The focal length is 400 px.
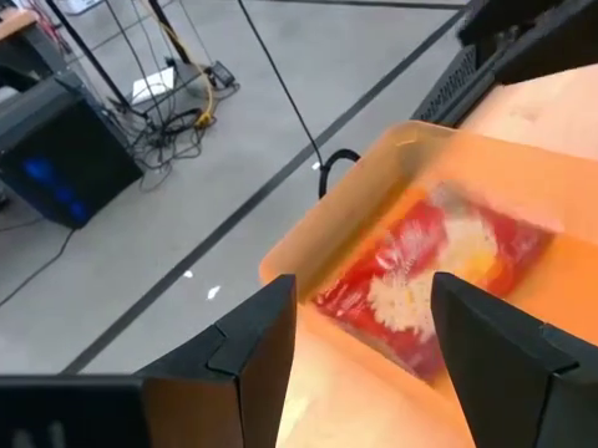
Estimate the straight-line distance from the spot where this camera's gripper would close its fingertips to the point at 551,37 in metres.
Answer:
0.160

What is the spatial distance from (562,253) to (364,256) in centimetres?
14.4

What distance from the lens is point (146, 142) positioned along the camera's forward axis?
2484mm

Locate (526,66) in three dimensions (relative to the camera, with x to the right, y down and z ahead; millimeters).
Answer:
(111, -77, 189)

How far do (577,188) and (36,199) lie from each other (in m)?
2.338

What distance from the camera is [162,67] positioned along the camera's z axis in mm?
2884

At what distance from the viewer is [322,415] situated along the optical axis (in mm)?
263

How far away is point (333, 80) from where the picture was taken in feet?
7.650

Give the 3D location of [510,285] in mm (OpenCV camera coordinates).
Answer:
(147, 43, 270)

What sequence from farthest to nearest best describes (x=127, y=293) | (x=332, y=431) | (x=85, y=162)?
(x=85, y=162), (x=127, y=293), (x=332, y=431)

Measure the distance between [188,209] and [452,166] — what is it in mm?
1761

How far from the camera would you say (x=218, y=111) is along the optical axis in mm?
2557

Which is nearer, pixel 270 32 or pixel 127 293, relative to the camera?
pixel 127 293

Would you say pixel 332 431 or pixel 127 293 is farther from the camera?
pixel 127 293

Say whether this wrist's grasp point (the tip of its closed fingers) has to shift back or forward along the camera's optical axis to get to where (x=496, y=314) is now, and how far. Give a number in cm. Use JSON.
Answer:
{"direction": "back", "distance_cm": 3.2}

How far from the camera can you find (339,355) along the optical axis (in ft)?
0.945

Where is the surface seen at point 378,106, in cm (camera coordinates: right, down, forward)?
(39.9, -59.0, 200.8)

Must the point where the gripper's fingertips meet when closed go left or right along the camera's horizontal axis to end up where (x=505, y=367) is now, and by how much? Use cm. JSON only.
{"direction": "right", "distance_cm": 1.8}

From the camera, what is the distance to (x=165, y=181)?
2.224 metres

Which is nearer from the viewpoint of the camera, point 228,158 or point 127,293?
point 127,293

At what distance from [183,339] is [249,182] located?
80.2 centimetres

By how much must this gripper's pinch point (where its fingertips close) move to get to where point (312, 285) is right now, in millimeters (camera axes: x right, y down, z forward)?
(-8, 28, 211)

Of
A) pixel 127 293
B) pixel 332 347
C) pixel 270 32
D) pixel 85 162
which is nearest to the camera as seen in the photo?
pixel 332 347

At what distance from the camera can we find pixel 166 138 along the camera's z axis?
8.307 feet

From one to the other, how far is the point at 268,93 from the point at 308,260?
233.9 cm

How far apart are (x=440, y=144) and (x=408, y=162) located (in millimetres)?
31

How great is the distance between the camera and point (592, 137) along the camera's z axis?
34.0 cm
